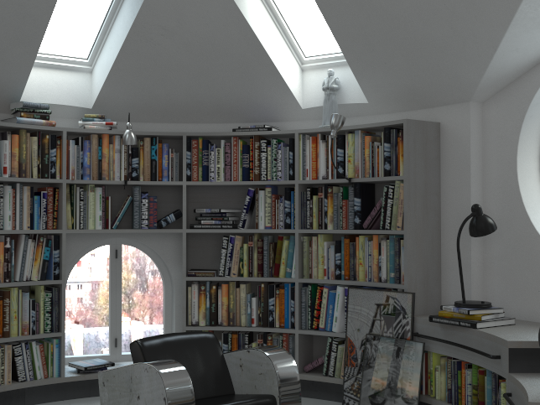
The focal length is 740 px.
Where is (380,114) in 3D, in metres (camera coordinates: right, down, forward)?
(0.85, -0.68, 5.76)

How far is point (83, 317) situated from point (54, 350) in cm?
2624

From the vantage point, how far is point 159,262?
20.7 ft

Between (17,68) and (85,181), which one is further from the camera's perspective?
(85,181)

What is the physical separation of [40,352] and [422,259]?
2.87m

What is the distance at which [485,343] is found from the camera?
4.39m

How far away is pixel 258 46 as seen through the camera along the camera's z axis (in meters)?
5.48

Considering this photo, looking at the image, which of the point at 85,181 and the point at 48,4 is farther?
the point at 85,181

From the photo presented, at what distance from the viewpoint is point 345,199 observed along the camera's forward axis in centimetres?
558

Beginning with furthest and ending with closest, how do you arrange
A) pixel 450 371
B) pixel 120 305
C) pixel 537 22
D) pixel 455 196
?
pixel 120 305 > pixel 455 196 > pixel 450 371 > pixel 537 22

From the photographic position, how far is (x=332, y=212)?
5.66m

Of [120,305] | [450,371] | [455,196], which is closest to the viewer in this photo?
[450,371]

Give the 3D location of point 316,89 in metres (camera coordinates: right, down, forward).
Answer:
(0.37, -0.90, 5.92)

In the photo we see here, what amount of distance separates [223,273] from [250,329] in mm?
490

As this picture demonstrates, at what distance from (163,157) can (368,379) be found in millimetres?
2320

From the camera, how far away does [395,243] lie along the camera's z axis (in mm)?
5285

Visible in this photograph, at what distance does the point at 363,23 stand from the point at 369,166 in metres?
1.07

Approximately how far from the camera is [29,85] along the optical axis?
566 cm

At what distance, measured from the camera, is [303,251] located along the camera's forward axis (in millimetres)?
5766

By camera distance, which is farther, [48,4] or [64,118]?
[64,118]

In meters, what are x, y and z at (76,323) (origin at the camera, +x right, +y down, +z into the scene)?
(-8.01, 5.00, 30.64)

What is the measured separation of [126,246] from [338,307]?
27391 mm

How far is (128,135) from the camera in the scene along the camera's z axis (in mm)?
5504
